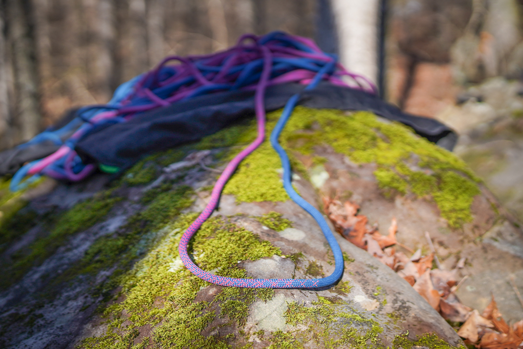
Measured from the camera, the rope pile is 0.478 m away.
